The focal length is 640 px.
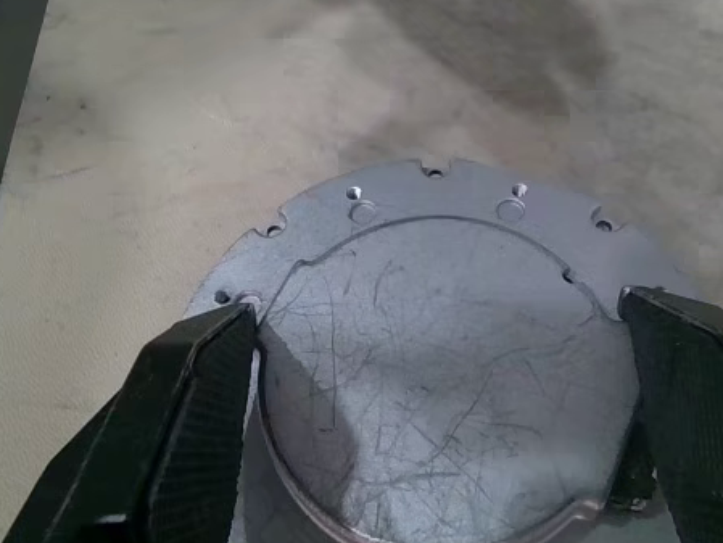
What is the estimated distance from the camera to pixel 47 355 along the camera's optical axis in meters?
0.14

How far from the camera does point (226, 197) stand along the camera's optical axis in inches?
6.45

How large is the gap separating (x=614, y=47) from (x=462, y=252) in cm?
11.5

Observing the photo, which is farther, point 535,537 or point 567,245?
point 567,245

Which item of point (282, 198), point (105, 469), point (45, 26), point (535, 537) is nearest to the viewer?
point (105, 469)

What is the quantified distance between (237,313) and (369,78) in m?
0.11

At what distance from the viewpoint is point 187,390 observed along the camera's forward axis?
0.232 ft

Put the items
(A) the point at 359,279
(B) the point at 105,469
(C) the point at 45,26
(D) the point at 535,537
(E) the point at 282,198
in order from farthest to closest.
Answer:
(C) the point at 45,26 > (E) the point at 282,198 > (A) the point at 359,279 > (D) the point at 535,537 > (B) the point at 105,469

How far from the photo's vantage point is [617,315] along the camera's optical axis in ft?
0.33

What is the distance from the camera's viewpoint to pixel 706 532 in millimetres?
73

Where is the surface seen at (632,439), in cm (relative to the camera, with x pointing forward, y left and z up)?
(9.2, -4.0, -2.5)

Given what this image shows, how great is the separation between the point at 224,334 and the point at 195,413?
0.054ft

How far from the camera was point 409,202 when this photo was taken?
0.12 m

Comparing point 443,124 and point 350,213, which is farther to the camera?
point 443,124

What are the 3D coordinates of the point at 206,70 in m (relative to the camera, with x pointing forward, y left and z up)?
(0.186, 0.045, 0.059)

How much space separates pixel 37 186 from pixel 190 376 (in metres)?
0.12

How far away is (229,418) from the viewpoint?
0.09 meters

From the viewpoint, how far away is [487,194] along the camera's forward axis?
0.377 feet

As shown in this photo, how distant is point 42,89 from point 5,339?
0.08 metres

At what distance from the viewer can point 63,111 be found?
180mm

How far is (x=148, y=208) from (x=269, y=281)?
68 mm

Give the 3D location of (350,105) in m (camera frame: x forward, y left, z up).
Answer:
(0.178, 0.003, 0.046)

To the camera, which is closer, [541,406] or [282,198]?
[541,406]
